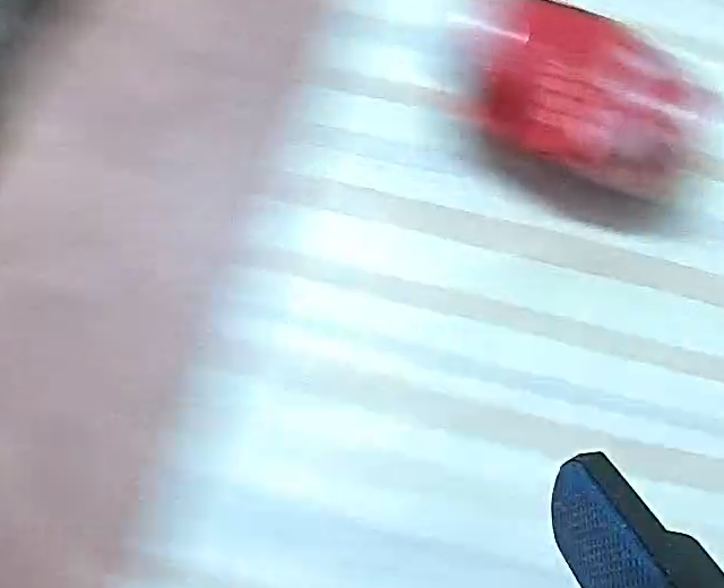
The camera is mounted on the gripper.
The camera's distance to pixel (440,65) is greater than its distance to pixel (560,316) by 47 millimeters.
Of pixel (33,565) and pixel (562,191), the camera is closer to pixel (33,565).
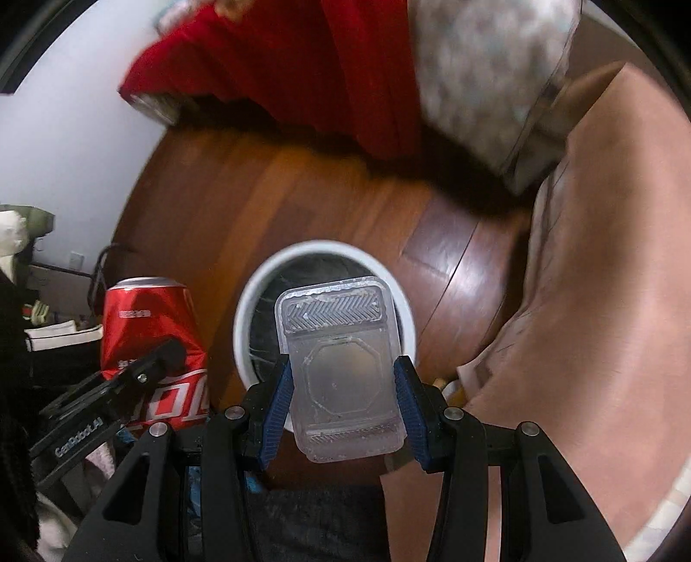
The camera's distance to the bin located at (246,311) is greater than its distance to the can located at (147,337) by 215 millimeters.
Of pixel (131,209) and the floor located at (259,195), the camera is closer to the floor located at (259,195).
